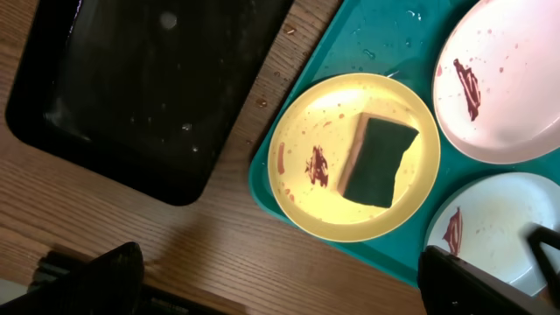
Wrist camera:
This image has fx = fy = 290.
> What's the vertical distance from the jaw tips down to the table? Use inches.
8.9 inches
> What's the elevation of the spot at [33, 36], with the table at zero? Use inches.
1.6 inches
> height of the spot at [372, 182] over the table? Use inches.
1.4 inches
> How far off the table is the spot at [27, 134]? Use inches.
1.4 inches
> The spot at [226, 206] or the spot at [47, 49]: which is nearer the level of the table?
the spot at [226, 206]
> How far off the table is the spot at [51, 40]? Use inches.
0.9 inches
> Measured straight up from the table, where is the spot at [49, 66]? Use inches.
0.6 inches
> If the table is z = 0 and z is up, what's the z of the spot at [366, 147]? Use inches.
1.2 inches
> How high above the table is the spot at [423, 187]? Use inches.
0.6 inches
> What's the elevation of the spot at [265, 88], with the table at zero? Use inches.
0.0 inches
